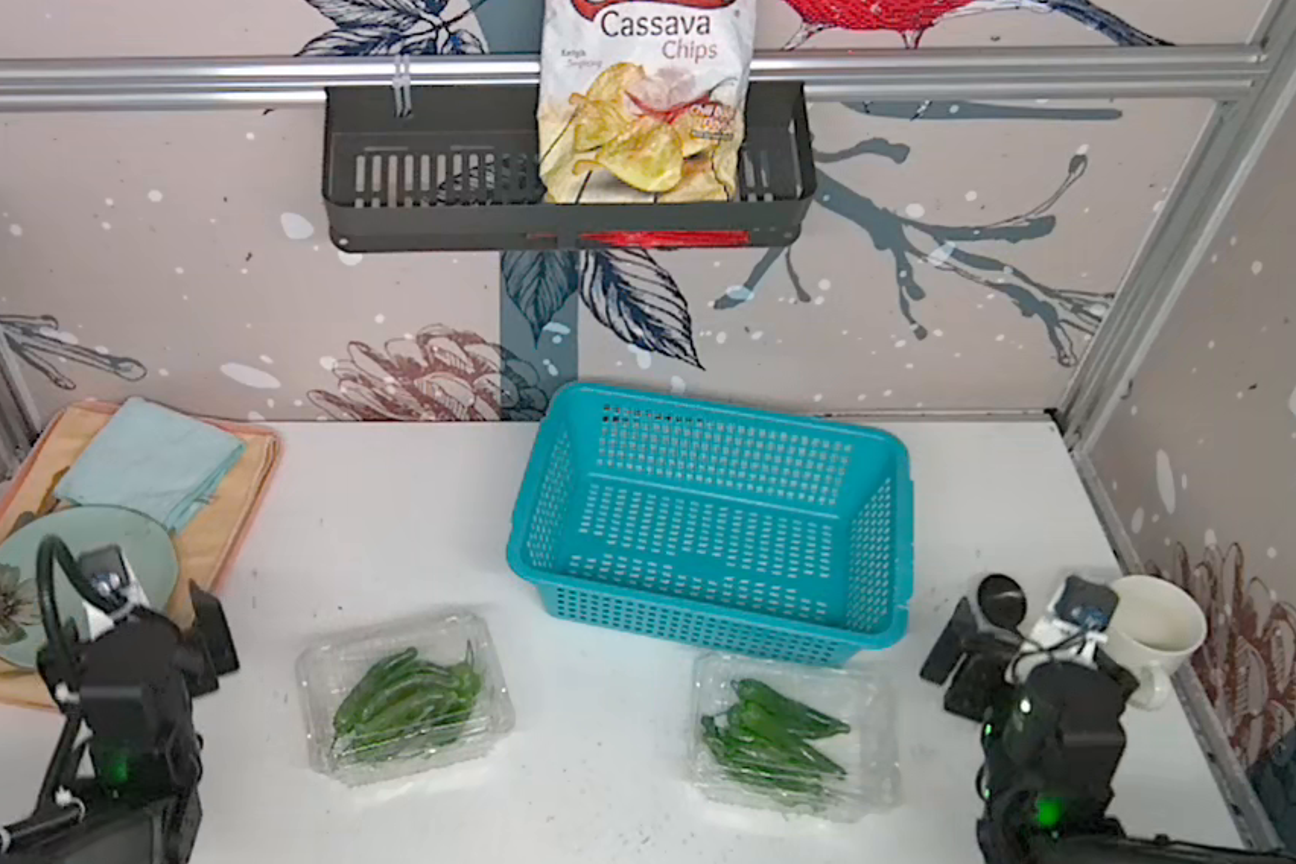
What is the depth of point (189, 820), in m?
0.717
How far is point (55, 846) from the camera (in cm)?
57.1
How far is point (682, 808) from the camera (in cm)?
94.2
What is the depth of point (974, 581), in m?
1.079
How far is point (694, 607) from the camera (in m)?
0.970
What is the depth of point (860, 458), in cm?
108.3
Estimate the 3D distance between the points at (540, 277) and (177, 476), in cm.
43.3
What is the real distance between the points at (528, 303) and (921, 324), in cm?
42.3
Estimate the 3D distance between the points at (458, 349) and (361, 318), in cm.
11.2
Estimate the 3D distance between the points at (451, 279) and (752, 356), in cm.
34.4
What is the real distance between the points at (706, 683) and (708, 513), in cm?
24.3
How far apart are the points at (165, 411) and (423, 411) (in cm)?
28.6
